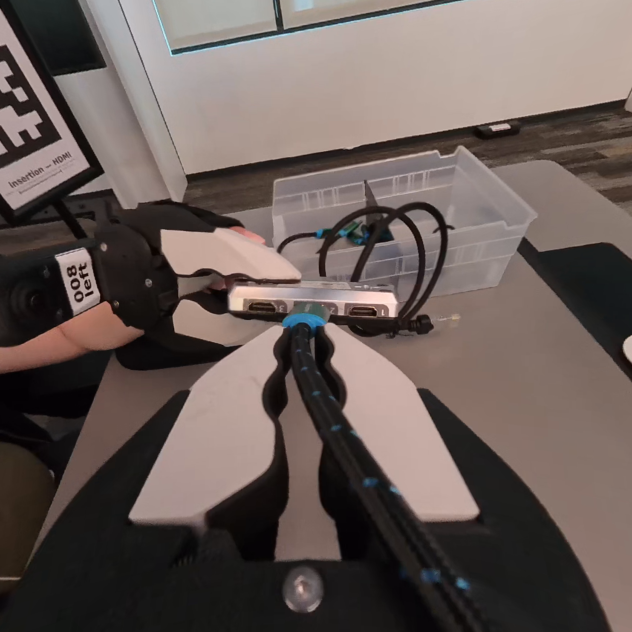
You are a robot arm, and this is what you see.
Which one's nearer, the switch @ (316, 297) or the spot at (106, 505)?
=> the spot at (106, 505)
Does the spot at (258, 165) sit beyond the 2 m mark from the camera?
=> yes
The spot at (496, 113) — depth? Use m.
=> around 2.74 m
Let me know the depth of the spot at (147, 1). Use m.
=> around 2.16 m
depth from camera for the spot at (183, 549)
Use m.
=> around 0.06 m
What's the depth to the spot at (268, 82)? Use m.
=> around 2.47 m
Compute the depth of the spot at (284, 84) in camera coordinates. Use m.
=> around 2.49 m
